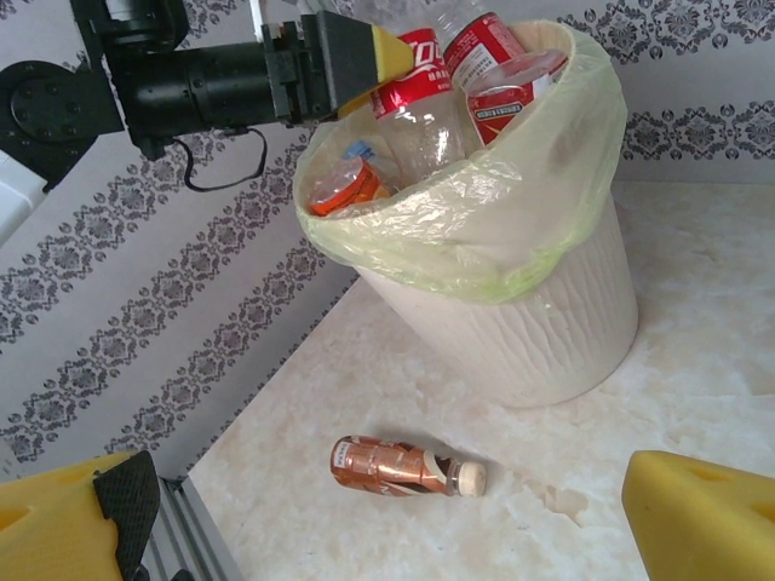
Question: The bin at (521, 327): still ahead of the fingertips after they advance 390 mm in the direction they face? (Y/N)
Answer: N.

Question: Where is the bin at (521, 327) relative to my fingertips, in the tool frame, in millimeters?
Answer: Right by 113 mm / down by 126 mm / forward by 280 mm.

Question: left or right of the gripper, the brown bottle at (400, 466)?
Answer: Right.

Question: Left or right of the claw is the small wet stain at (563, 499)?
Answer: Right.

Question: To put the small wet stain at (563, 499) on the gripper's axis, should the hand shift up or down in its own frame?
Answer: Down.

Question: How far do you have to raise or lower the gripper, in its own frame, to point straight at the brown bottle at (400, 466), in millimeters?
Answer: Down by 294 mm.

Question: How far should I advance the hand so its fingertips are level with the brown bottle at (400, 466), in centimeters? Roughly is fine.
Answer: About 29 cm.

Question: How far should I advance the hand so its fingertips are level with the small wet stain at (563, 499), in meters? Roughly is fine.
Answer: About 0.23 m.

